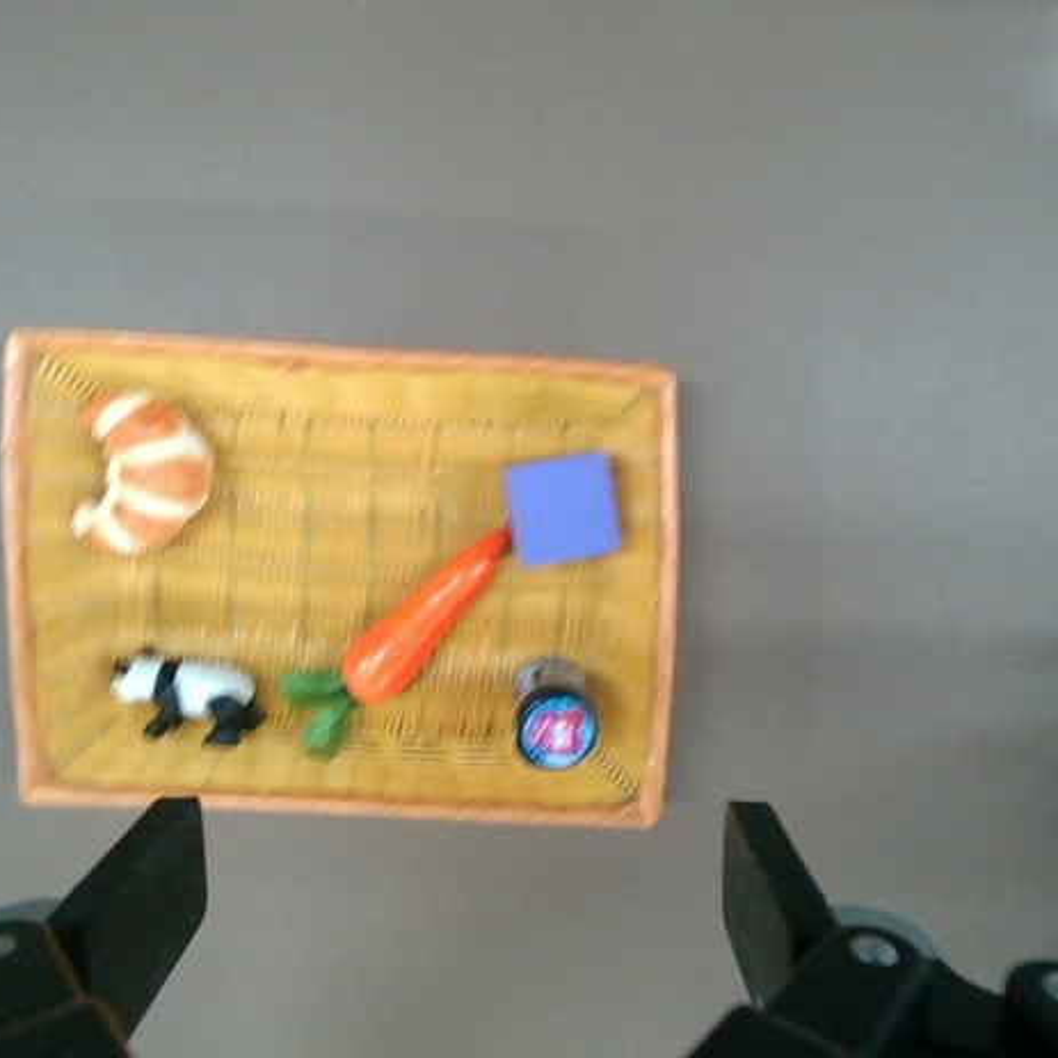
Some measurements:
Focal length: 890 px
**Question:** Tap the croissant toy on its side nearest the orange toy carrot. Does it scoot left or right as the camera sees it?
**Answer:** left

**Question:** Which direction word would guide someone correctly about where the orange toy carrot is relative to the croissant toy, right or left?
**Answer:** right

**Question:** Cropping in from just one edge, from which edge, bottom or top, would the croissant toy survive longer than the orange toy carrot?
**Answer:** bottom

